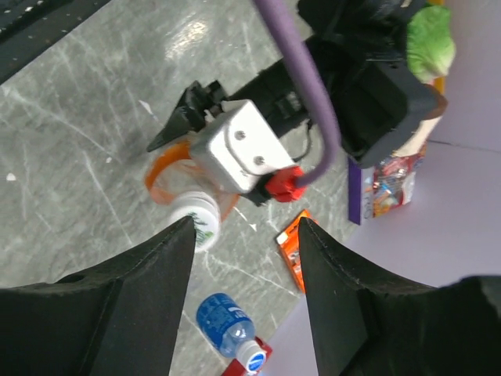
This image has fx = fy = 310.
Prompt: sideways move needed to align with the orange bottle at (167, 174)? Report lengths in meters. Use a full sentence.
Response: Laterally, the orange bottle at (167, 174) lies away from the gripper tips by 0.054 meters to the left.

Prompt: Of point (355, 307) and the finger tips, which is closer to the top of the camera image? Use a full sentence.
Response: The finger tips are closer to the top edge than point (355, 307).

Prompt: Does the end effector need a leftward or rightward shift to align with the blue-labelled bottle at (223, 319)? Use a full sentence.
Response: Relative to my fingers, the blue-labelled bottle at (223, 319) is on my left.

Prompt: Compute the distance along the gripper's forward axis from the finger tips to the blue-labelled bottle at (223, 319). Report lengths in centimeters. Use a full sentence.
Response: Only counting the approach direction, the blue-labelled bottle at (223, 319) is forward of the fingertip plane by 4.6 centimeters.

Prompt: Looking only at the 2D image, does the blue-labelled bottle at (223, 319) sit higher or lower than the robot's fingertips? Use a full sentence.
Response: The blue-labelled bottle at (223, 319) is lower in the 2D image.

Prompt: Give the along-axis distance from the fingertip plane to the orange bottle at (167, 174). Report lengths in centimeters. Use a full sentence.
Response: The remaining forward travel before the fingers are even with the orange bottle at (167, 174) is 5.4 centimeters.

